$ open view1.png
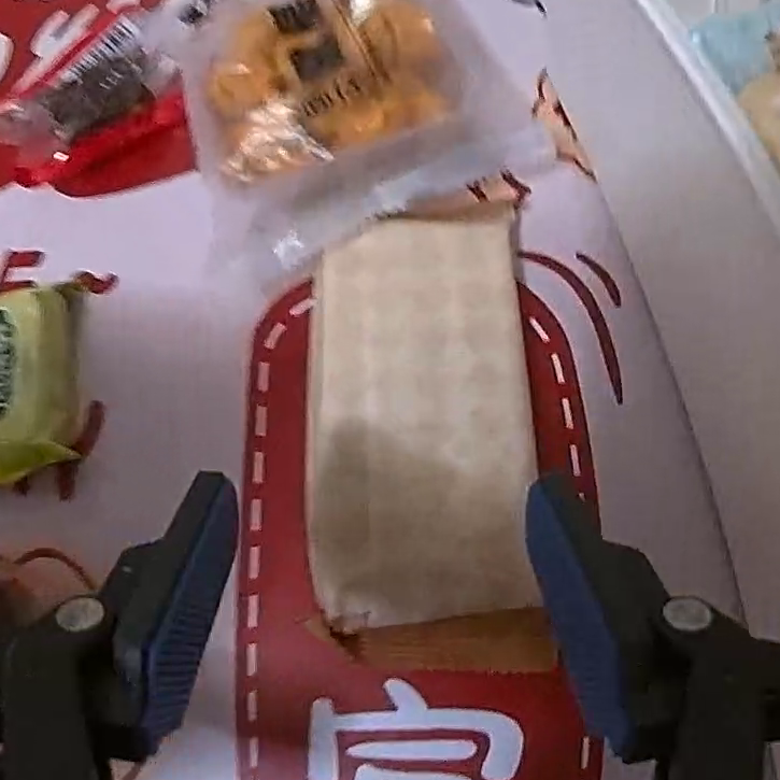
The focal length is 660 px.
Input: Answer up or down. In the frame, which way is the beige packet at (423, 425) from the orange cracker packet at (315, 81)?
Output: down
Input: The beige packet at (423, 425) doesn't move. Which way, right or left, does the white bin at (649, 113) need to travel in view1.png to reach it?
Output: left
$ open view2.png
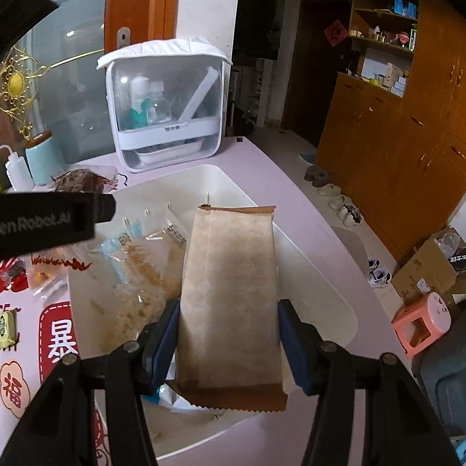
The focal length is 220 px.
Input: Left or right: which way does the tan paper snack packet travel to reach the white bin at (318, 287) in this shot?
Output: right
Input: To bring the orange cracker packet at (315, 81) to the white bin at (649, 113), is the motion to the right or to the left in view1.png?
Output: right
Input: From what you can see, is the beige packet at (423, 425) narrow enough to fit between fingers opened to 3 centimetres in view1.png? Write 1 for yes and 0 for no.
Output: 0
